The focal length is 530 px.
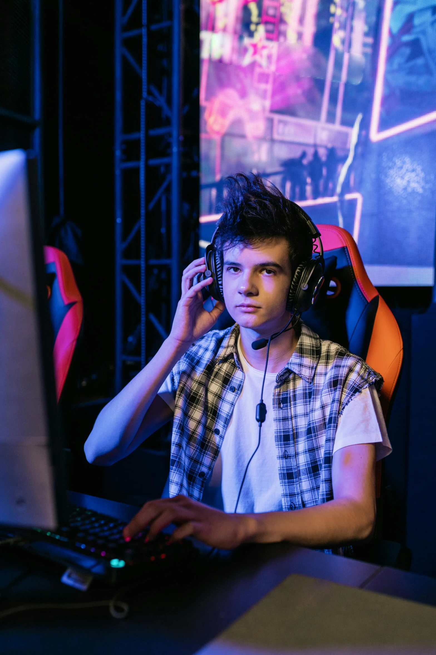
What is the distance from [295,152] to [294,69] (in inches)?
15.6

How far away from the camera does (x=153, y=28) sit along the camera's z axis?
316 centimetres

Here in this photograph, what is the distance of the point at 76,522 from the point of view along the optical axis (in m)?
0.72

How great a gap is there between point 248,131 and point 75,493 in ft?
7.60

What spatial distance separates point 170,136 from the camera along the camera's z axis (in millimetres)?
3371

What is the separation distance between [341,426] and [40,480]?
2.32 ft

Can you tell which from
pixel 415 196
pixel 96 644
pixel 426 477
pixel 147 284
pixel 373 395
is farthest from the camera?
pixel 147 284

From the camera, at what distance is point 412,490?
184 centimetres

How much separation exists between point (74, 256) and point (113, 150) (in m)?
0.86

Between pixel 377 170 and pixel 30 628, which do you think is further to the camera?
pixel 377 170

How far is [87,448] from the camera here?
123 cm

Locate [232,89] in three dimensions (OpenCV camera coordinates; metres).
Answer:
(0.08, -1.27, 2.82)

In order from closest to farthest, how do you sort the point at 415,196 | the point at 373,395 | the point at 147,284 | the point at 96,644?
the point at 96,644 → the point at 373,395 → the point at 415,196 → the point at 147,284

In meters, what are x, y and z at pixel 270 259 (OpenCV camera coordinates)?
(0.12, -0.15, 1.15)

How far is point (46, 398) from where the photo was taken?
19.4 inches

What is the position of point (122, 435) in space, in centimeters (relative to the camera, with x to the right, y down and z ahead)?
(-21, 24, 117)

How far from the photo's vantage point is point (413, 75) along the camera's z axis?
2211 mm

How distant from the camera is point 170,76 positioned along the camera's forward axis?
11.2 feet

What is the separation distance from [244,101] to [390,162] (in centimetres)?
92

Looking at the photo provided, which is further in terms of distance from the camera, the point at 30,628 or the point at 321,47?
the point at 321,47

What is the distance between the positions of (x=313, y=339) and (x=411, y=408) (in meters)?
0.79

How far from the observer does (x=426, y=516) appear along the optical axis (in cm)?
183

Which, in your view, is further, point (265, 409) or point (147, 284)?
point (147, 284)
